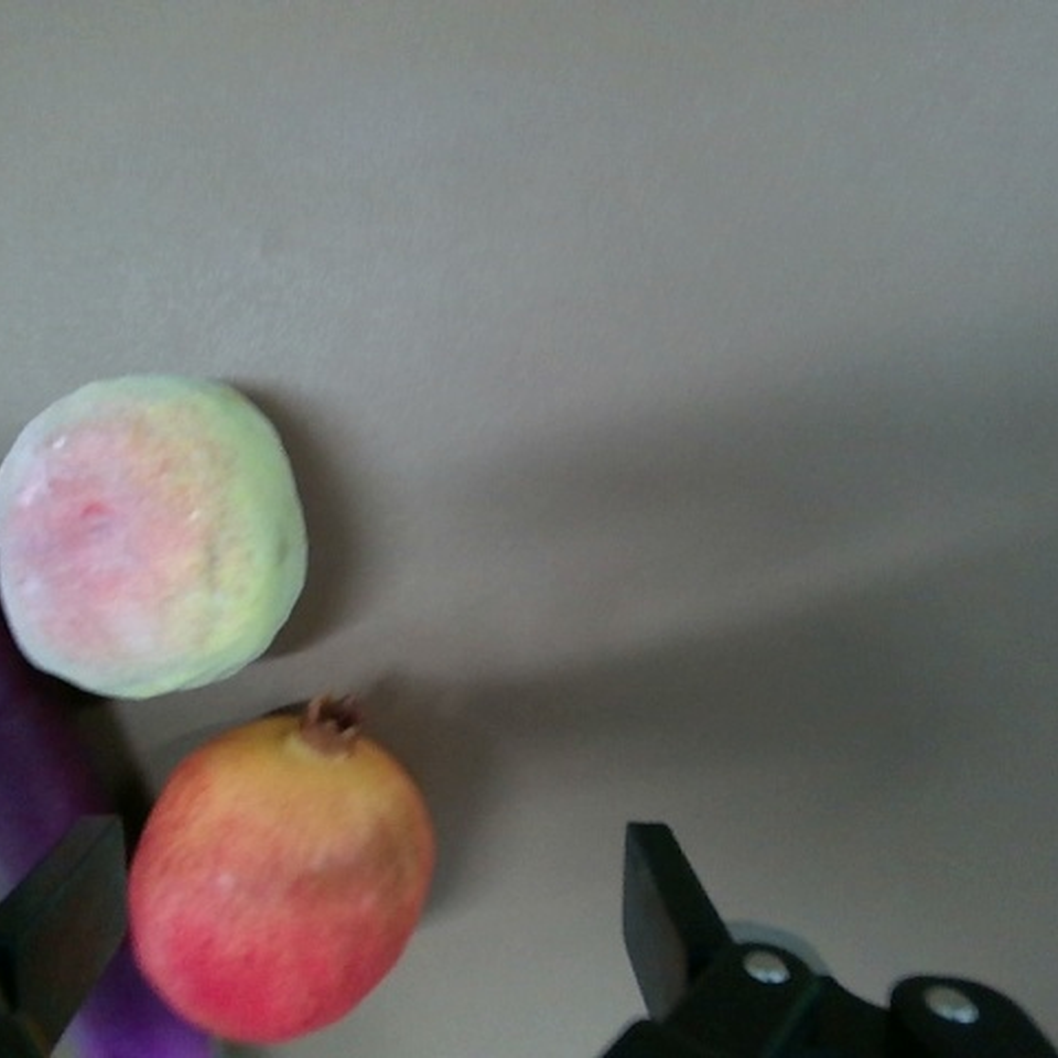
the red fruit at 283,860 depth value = 7.4 inches
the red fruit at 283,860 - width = 3.0 inches
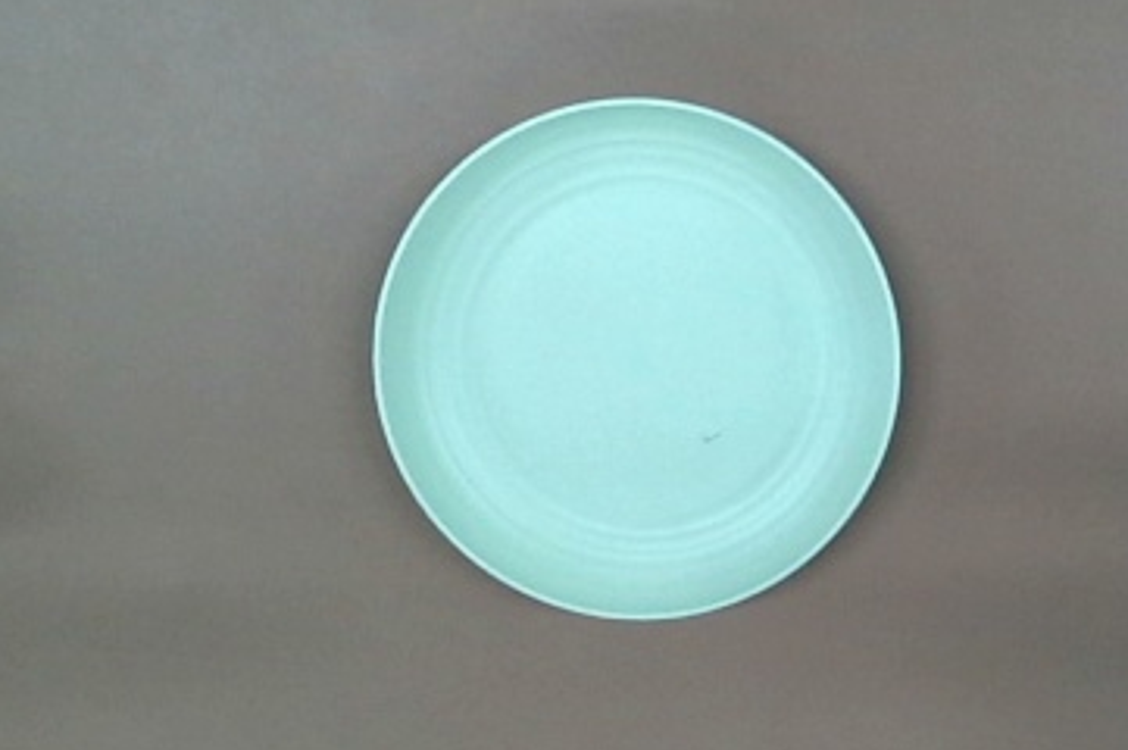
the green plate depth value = 21.2 inches
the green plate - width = 8.9 inches
